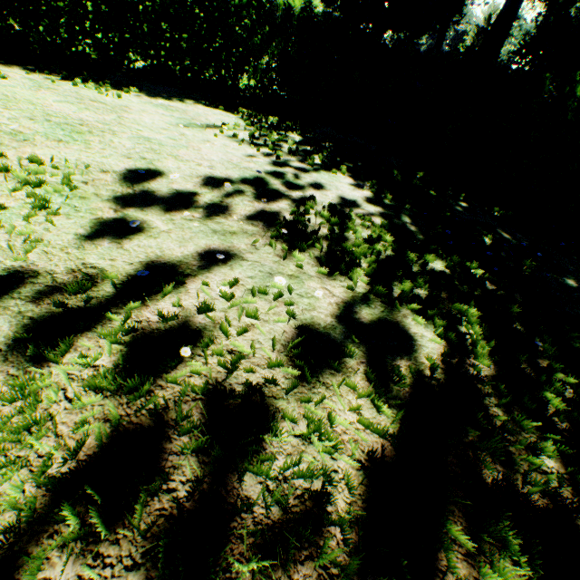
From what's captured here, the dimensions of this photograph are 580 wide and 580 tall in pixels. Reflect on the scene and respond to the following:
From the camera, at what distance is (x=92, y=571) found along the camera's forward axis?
36.9 inches

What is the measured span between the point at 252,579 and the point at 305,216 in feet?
9.33

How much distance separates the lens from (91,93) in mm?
4664

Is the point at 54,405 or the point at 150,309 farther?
the point at 150,309

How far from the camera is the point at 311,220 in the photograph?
3119 mm

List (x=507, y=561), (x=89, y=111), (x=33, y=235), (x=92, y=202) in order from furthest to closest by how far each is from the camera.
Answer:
(x=89, y=111) → (x=92, y=202) → (x=33, y=235) → (x=507, y=561)

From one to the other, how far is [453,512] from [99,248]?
8.49ft

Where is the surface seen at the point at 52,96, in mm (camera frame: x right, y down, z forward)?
(-3352, -2726, 4086)

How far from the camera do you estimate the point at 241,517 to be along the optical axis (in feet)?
3.65

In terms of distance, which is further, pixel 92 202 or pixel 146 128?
pixel 146 128

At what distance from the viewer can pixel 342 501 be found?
122 cm

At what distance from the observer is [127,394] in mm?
1370

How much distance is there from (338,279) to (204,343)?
1.25 metres

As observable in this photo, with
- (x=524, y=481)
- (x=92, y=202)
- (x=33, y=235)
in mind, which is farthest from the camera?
(x=92, y=202)

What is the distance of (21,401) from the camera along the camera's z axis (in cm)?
127

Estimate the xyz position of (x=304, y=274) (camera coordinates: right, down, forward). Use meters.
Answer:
(0.12, -0.13, 2.33)

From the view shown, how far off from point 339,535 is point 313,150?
5338mm

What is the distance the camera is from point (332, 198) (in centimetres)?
377

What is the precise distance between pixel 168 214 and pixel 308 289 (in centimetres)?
147

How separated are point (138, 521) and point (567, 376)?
9.36ft

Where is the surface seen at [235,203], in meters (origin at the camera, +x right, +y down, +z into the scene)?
(-0.57, -0.90, 3.00)

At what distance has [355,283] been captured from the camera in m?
2.33
